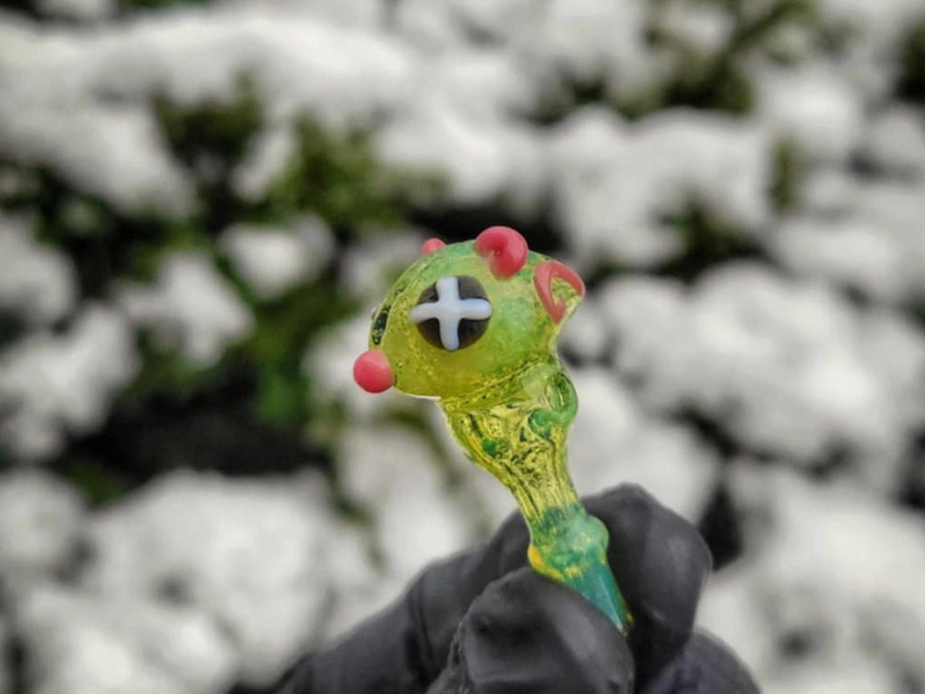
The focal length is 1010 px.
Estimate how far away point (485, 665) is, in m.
0.149
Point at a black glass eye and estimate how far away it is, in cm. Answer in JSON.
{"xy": [452, 312], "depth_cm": 12.7}
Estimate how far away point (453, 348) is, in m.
0.127
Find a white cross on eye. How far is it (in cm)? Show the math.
Position in the image: (451, 311)
Edges: (409, 317), (491, 305)
Apparent size = sqrt((491 - 409)^2 + (317 - 305)^2) = 83 px
Actual size: about 1.0 cm
Distance from the camera = focal length * actual size / apparent size = 1010 * 1.0 / 83 = 12.2 cm
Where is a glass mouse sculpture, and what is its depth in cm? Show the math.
Position in the image: (499, 387)
Edges: (433, 240), (621, 628)
Apparent size = sqrt((621 - 433)^2 + (628 - 240)^2) = 431 px
Actual size: about 5.8 cm
Distance from the camera = focal length * actual size / apparent size = 1010 * 5.8 / 431 = 13.6 cm
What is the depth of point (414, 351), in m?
0.130
